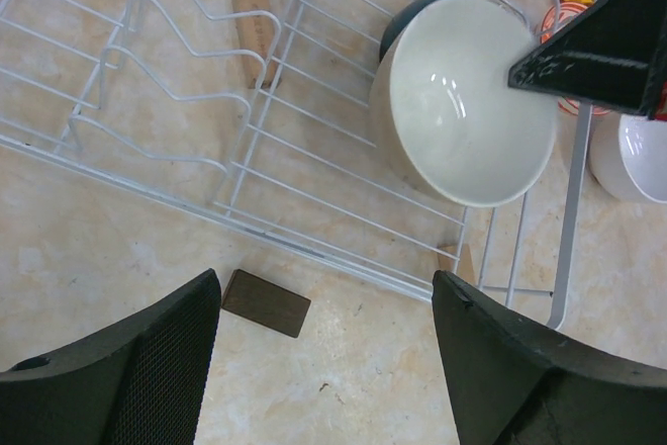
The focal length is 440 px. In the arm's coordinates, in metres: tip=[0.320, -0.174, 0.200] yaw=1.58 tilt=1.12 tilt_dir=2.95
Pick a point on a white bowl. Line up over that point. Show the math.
White bowl: pixel (460, 128)
Where the gripper would land: (235, 301)
Error right in the picture ≈ 0.126 m
Error up in the picture ≈ 0.110 m
Picture right, in the arm's axes = (cos(yaw), sin(yaw)) = (cos(1.58), sin(1.58)) = (-0.009, 1.000)
Picture up, in the arm's axes = (-sin(yaw), cos(yaw)) = (-1.000, -0.009)
Move = error right × picture right + error up × picture up = 0.126 × (-0.009, 1.000) + 0.110 × (-1.000, -0.009) = (-0.111, 0.125) m
Target = tip + move = (0.320, -0.174) + (-0.111, 0.125) = (0.209, -0.049) m
Distance to move = √((-0.111)² + 0.125²) = 0.167 m
Lined up to begin with (within 0.02 m)? 0.167 ≥ 0.02, so no
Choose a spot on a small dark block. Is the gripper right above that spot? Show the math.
Small dark block: pixel (258, 300)
Where the gripper would land: (235, 301)
Error right in the picture ≈ 0.016 m
Error up in the picture ≈ 0.001 m
Picture right, in the arm's axes = (cos(yaw), sin(yaw)) = (cos(1.58), sin(1.58)) = (-0.009, 1.000)
Picture up, in the arm's axes = (-sin(yaw), cos(yaw)) = (-1.000, -0.009)
Move = error right × picture right + error up × picture up = 0.016 × (-0.009, 1.000) + 0.001 × (-1.000, -0.009) = (-0.001, 0.016) m
Target = tip + move = (0.320, -0.174) + (-0.001, 0.016) = (0.319, -0.158) m
Distance to move = √((-0.001)² + 0.016²) = 0.016 m
Lined up (within 0.02 m)? 0.016 < 0.02, so yes
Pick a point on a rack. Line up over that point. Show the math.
Rack: pixel (255, 157)
Where the gripper would land: (235, 301)
Error right in the picture ≈ 0.012 m
Error up in the picture ≈ 0.110 m
Picture right, in the arm's axes = (cos(yaw), sin(yaw)) = (cos(1.58), sin(1.58)) = (-0.009, 1.000)
Picture up, in the arm's axes = (-sin(yaw), cos(yaw)) = (-1.000, -0.009)
Move = error right × picture right + error up × picture up = 0.012 × (-0.009, 1.000) + 0.110 × (-1.000, -0.009) = (-0.110, 0.011) m
Target = tip + move = (0.320, -0.174) + (-0.110, 0.011) = (0.210, -0.163) m
Distance to move = √((-0.110)² + 0.011²) = 0.111 m
Lined up to begin with (within 0.02 m)? 0.111 ≥ 0.02, so no
